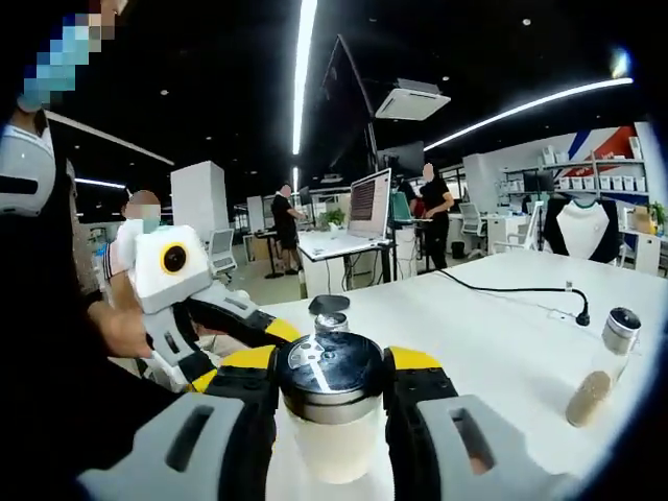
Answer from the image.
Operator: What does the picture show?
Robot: A gripper with yellow-tipped jaws is around a shiny-lidded container at a white table in an office, with another robotic gripper to the left and people in the background.
Operator: The small bottle seen at (331, 321) vs point (277, 133), which is nearer the lens?
Robot: It looks like the small bottle seen at (331, 321) is nearer.
Operator: Tell me how far into the scene point (434, 221) sits, measured from the camera. Give it in m.
Robot: The camera is 2.00 metres from point (434, 221).
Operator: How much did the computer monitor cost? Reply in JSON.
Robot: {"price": null, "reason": "The photo can't show what the monitor cost."}
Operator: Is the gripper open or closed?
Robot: The gripper is partly open, with its jaws on either side of a container.
